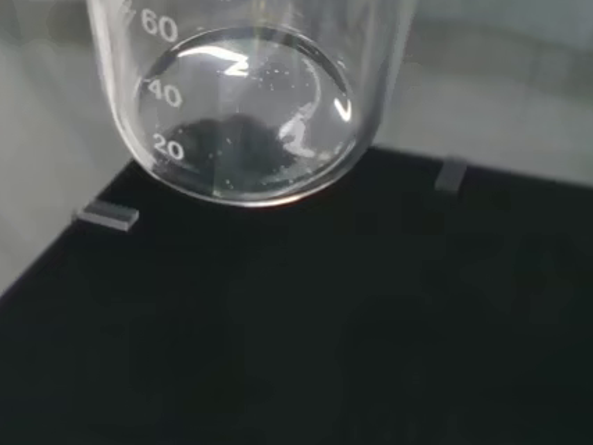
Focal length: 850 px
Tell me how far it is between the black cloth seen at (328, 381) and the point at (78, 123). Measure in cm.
Estimated: 80.6cm.
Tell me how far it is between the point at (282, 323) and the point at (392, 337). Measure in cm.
Estimated: 6.7cm.
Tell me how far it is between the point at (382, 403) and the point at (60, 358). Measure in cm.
Estimated: 19.0cm.
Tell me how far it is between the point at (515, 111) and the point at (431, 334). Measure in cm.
Estimated: 56.5cm.
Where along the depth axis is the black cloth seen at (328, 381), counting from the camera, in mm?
490mm from the camera.
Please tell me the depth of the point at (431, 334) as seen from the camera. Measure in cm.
Estimated at 52.1cm.
